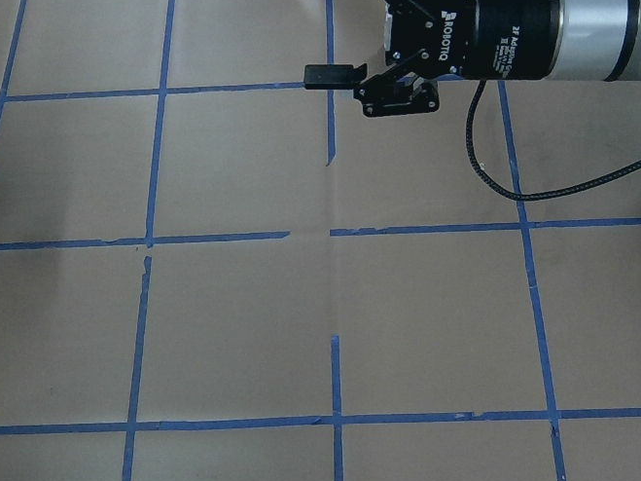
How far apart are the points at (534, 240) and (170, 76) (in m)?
0.565
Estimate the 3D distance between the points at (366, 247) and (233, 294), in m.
0.179
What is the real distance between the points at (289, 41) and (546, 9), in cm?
62.9
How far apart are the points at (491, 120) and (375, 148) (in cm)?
16.6
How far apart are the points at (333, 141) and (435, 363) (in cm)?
33.7
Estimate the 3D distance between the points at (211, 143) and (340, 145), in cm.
18.1
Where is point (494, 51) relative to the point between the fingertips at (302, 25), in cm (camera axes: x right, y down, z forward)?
12.8, 2.8, -3.4
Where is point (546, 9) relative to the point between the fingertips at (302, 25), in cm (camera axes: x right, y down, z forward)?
15.9, 0.3, -4.4
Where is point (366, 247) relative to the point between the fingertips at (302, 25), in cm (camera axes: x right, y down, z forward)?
7.2, 16.1, 38.6
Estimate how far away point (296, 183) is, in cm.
91.5
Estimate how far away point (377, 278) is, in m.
0.857
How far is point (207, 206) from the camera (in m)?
0.909
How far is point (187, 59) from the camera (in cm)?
101.1
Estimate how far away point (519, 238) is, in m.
0.866
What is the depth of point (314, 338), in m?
0.828
